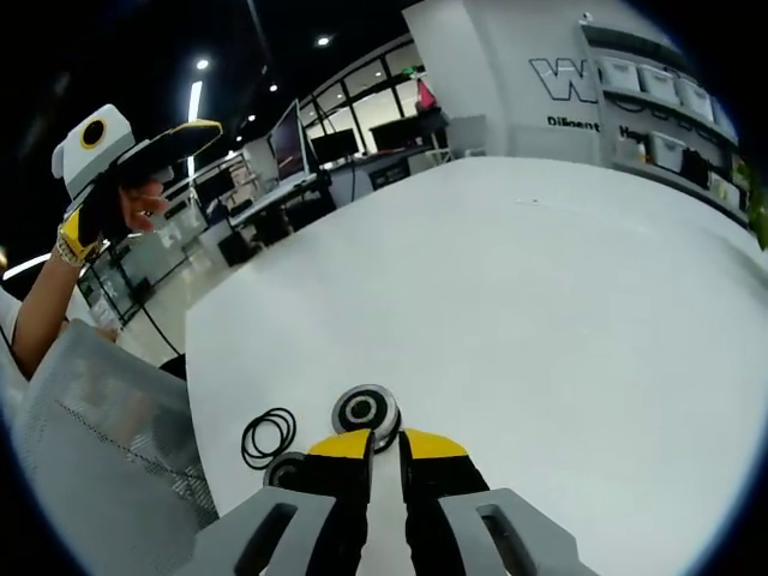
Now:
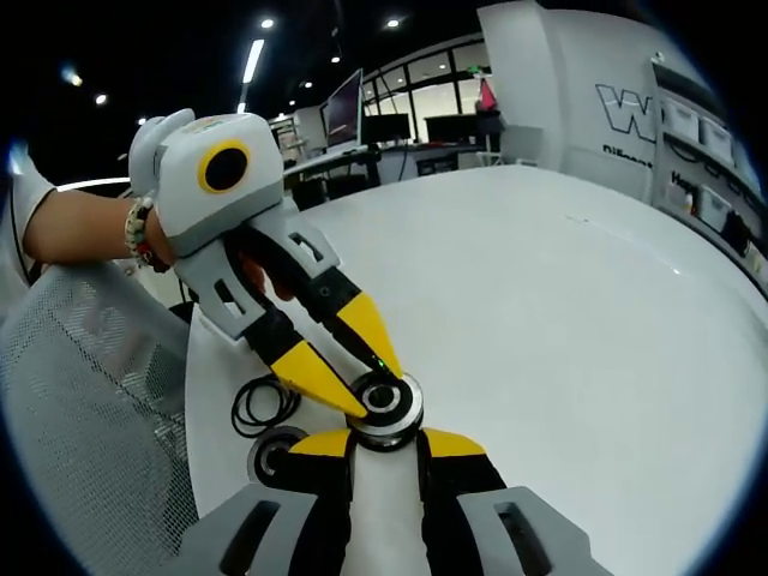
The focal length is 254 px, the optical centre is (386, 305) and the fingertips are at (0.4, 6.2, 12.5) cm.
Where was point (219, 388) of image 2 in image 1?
[225, 432]
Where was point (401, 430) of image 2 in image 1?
[385, 433]
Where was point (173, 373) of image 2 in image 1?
[179, 428]
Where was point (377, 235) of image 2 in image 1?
[340, 261]
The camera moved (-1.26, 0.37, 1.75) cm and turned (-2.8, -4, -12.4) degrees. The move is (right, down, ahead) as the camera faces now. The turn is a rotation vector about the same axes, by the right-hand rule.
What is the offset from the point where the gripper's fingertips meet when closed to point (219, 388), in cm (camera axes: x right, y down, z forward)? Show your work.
In image 1: (225, 432)
Lens distortion: too large to triangulate
Depth ≈ 16.2 cm
Right of the camera ≈ -13.3 cm
Down from the camera ≈ 6.6 cm
From the fingertips = (right, down, depth) - fingertips = (-13.3, 6.6, 16.2) - (0.4, 6.2, 12.5) = (-13.7, 0.4, 3.7) cm
Is that point where the fingertips would close? no
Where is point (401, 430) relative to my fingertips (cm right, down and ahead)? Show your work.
In image 1: (385, 433)
Lens distortion: too large to triangulate
Depth ≈ 11.0 cm
Right of the camera ≈ 0.7 cm
Down from the camera ≈ 5.9 cm
From the fingertips = (right, down, depth) - fingertips = (0.7, 5.9, 11.0) - (0.4, 6.2, 12.5) = (0.3, -0.3, -1.5) cm
Is that point where the fingertips would close? yes
